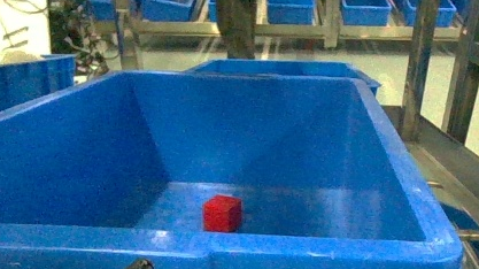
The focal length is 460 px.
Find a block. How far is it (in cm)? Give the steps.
Position in the image: (222, 214)
Opposite edges: (202, 213), (241, 213)
Size in pixels = 241 - 202 = 39 px
True size ≈ 4.8 cm
Distance = focal length * true size / size in pixels = 460 * 4.8 / 39 = 56.6 cm
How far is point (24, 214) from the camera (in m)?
0.419
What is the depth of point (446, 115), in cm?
106.2
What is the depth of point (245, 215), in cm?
61.5
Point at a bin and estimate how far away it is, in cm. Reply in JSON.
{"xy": [215, 254], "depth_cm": 20.7}
